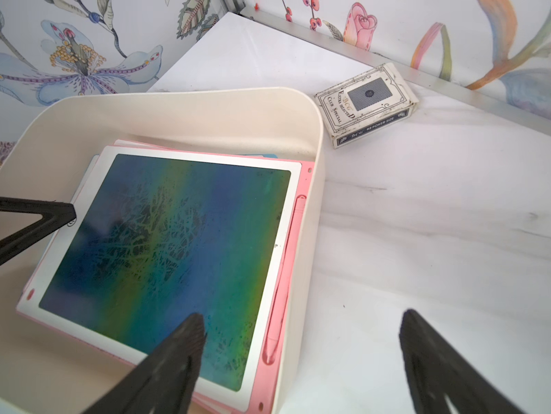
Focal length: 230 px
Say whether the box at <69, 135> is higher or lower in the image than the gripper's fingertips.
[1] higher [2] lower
1
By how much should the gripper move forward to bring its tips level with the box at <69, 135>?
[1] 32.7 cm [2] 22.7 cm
2
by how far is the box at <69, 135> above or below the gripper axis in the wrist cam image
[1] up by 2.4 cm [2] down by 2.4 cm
1
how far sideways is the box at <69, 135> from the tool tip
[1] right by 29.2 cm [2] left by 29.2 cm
2
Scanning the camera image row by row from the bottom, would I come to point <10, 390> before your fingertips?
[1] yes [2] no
1
